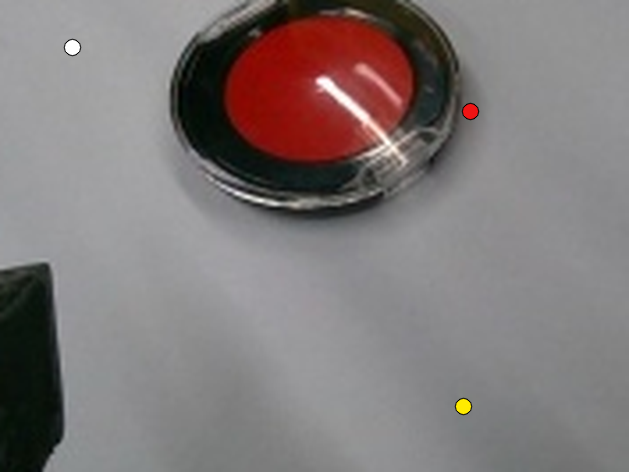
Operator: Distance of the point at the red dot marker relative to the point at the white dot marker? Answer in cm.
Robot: 10 centimeters.
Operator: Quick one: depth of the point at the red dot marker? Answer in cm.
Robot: 17 centimeters.
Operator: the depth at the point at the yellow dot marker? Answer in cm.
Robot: 13 centimeters.
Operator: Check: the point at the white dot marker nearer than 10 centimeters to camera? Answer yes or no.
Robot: No.
